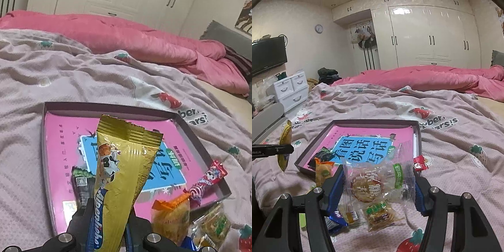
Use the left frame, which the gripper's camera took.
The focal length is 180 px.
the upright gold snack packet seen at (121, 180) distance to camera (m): 0.091
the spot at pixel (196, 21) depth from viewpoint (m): 2.415
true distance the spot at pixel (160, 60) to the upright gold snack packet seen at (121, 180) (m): 0.848
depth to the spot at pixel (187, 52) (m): 0.964
